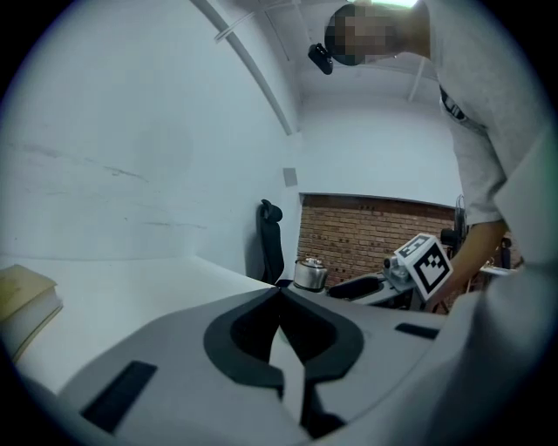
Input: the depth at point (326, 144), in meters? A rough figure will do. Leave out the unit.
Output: 1.50
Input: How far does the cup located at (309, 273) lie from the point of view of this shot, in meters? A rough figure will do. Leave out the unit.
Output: 0.19
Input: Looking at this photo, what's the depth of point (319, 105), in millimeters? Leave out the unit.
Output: 1587
